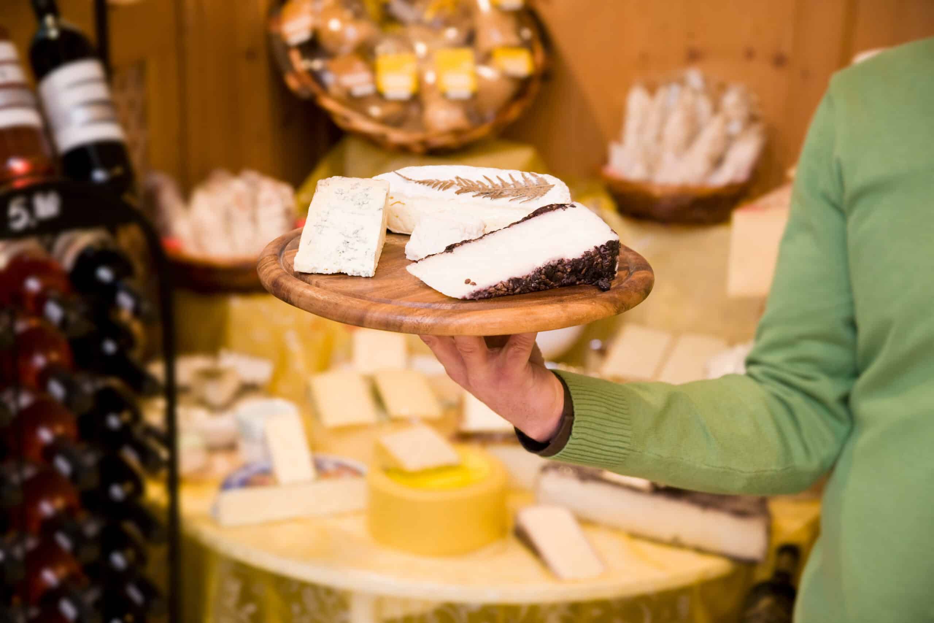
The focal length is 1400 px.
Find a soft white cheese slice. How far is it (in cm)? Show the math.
Pixel: (516, 252)
Edges: (422, 280), (607, 226)
Size in pixels = sqrt((607 - 422)^2 + (280 - 226)^2) = 193 px
Actual size ≈ 15.1 cm
Depth = focal length * actual size / size in pixels = 1400 * 15.1 / 193 = 109.5 cm
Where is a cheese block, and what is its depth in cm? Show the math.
Pixel: (661, 511)
Edges: (538, 483), (768, 535)
Size in pixels = sqrt((768 - 538)^2 + (535 - 483)^2) = 236 px
Actual size ≈ 32.6 cm
Depth = focal length * actual size / size in pixels = 1400 * 32.6 / 236 = 193.4 cm
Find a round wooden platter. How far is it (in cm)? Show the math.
Pixel: (436, 308)
Edges: (259, 280), (644, 300)
Size in pixels = sqrt((644 - 259)^2 + (300 - 280)^2) = 386 px
Actual size ≈ 28.6 cm
Depth = focal length * actual size / size in pixels = 1400 * 28.6 / 386 = 103.7 cm
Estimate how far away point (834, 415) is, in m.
1.357
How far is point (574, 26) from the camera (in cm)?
257.8
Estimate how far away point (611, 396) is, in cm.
121.9
